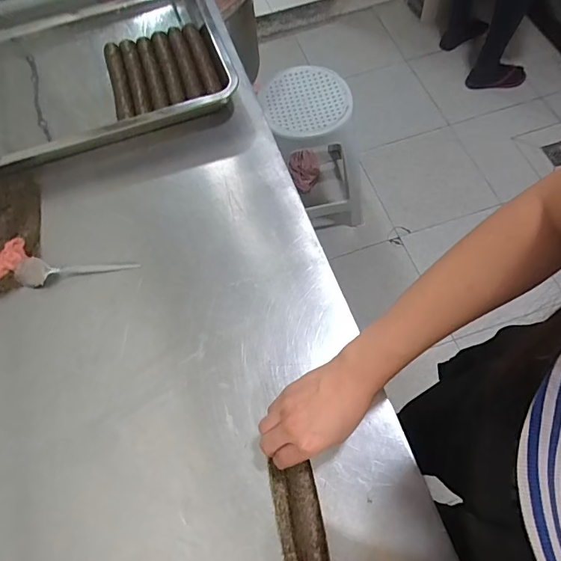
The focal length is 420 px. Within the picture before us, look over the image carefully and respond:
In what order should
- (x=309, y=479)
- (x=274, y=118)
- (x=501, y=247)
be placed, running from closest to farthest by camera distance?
(x=501, y=247) < (x=309, y=479) < (x=274, y=118)

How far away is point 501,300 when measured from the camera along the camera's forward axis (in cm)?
35.0

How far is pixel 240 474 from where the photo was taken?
1.468 feet

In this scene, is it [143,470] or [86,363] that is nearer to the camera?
[143,470]

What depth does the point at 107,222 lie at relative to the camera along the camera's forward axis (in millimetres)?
603

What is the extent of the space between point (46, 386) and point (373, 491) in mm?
388

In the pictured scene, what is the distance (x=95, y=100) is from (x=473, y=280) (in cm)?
65.2

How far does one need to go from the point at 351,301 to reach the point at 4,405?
1.131m

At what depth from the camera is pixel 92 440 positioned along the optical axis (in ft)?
1.550

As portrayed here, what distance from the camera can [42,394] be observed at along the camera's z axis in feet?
1.613

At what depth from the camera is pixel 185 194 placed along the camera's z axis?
61.3cm

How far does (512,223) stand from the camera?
32.7 cm

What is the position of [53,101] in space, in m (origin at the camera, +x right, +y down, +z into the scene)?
(-0.396, -0.313, 0.732)

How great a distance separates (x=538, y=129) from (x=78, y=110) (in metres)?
1.678

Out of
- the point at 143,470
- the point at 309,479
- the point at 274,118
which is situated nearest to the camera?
the point at 309,479

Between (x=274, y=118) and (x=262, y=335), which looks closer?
(x=262, y=335)

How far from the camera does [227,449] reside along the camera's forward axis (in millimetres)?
458

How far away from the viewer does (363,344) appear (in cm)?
38.5

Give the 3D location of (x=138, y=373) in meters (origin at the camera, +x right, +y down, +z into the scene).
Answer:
(-0.168, 0.110, 0.494)

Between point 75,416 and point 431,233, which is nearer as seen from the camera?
point 75,416

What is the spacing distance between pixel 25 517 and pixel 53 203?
0.411 meters

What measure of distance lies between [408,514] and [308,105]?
1.060 meters

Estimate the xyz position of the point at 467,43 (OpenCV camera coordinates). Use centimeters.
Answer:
(79.3, -101.0, 178.3)
